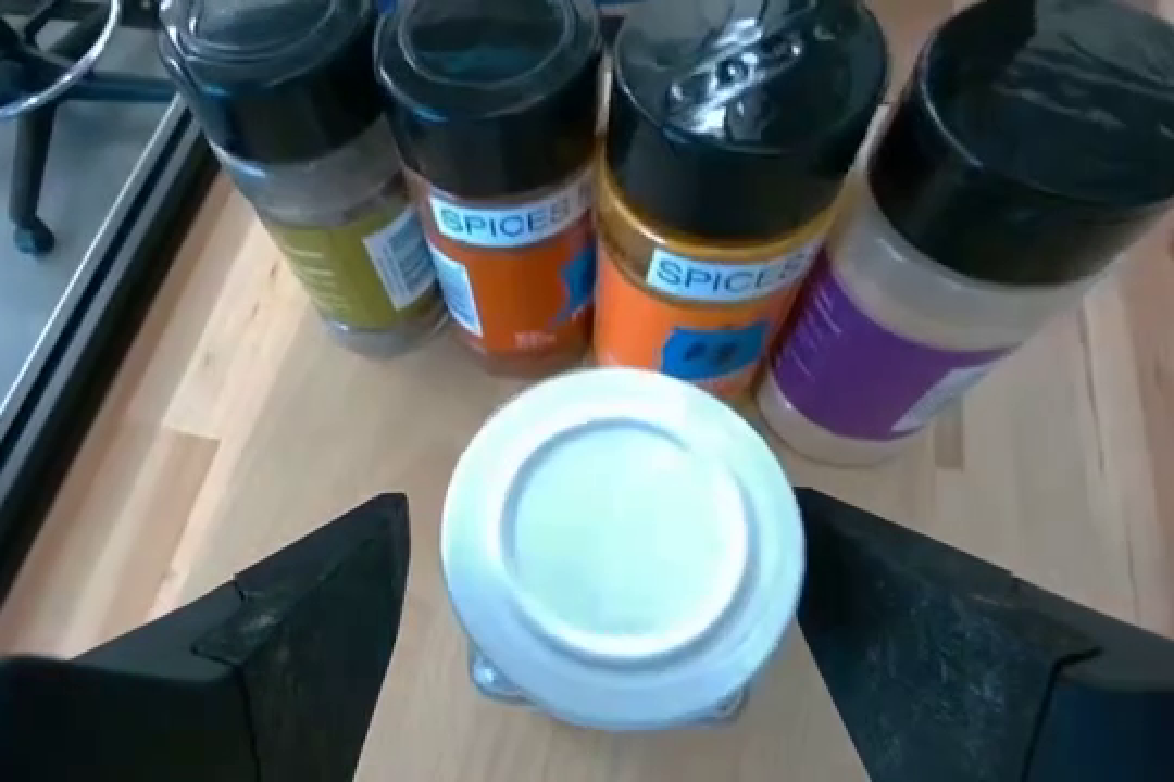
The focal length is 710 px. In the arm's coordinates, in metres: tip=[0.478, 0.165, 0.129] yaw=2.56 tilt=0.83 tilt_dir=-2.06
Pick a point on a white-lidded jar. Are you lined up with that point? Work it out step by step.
White-lidded jar: at (616, 544)
Spot straight below the gripper: (587, 519)
Offset right in the image: about 0.003 m
Offset up in the image: about -0.010 m
Image right, in the arm's axes = (cos(yaw), sin(yaw)) = (cos(2.56), sin(2.56)) = (-0.836, 0.549)
Image up, in the arm's axes = (-sin(yaw), cos(yaw)) = (-0.549, -0.836)
Move = offset right * image right + offset up * image up = 0.003 * (-0.836, 0.549) + (-0.010) * (-0.549, -0.836) = (0.003, 0.010) m
Goal = tip + move = (0.478, 0.165) + (0.003, 0.010) = (0.481, 0.175) m
Length of the move = sqrt(0.003^2 + 0.010^2) = 0.010 m
Lined up (within 0.02 m)? 0.010 < 0.02, so yes
